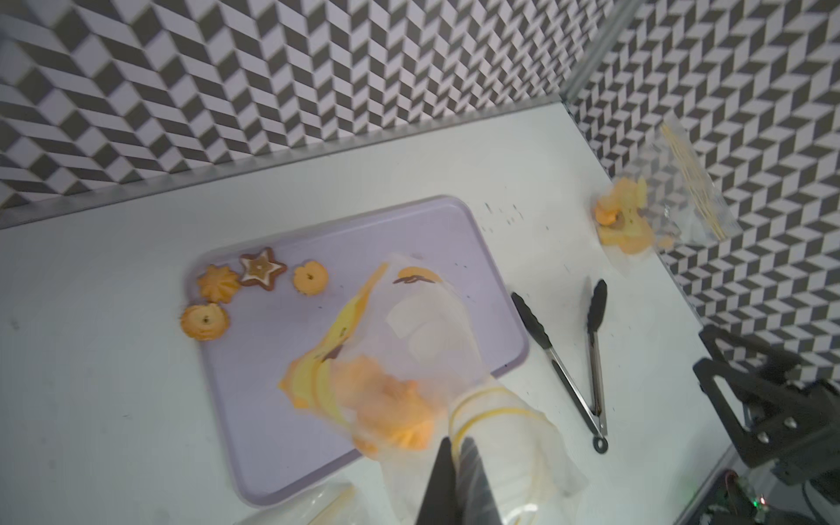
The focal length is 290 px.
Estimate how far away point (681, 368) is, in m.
0.54
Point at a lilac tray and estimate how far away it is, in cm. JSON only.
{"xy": [287, 449], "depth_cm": 32.7}
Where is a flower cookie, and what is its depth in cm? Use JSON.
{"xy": [310, 279], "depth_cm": 38.8}
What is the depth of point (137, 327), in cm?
32.5
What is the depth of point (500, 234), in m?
0.52
